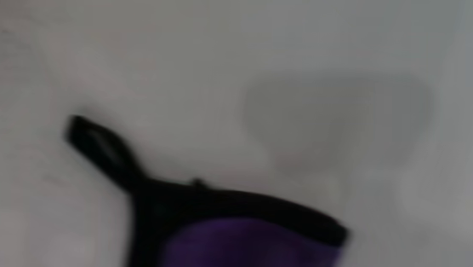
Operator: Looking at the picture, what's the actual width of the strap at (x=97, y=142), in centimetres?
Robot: 1.9 cm
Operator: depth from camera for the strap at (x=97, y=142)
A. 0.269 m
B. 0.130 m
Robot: A
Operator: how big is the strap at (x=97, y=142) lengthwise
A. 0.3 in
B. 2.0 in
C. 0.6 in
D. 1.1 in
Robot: B
